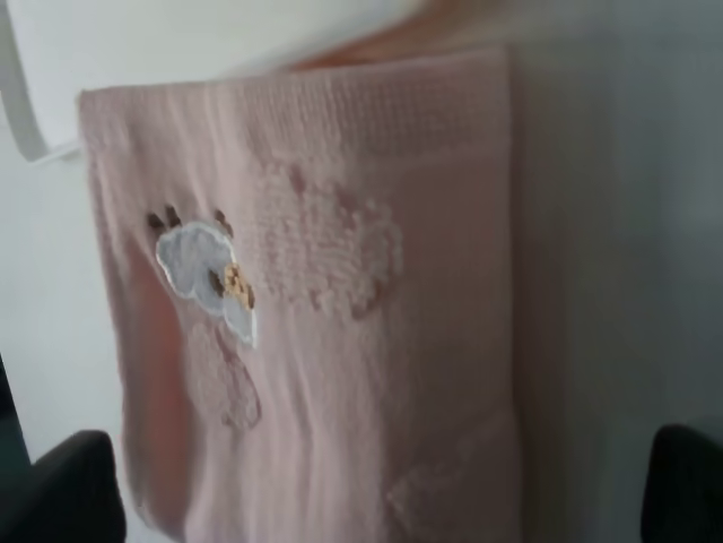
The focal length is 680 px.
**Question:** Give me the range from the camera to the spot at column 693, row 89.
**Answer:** about 10.1 cm

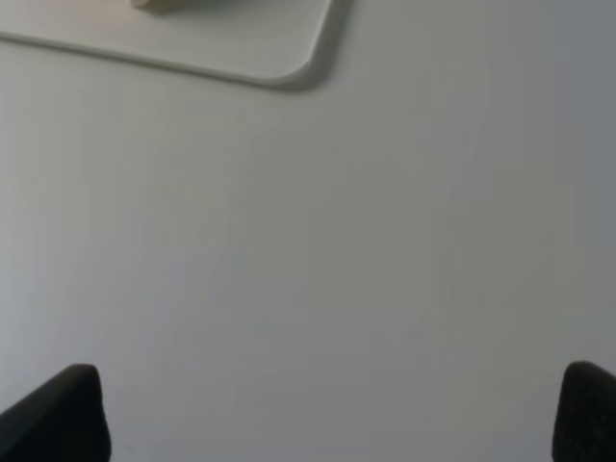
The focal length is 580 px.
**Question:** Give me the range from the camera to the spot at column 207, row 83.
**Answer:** about 46.6 cm

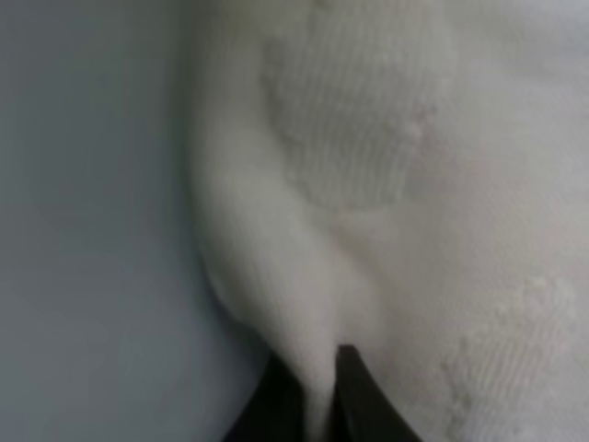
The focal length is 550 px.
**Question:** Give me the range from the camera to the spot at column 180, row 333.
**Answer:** about 11.3 cm

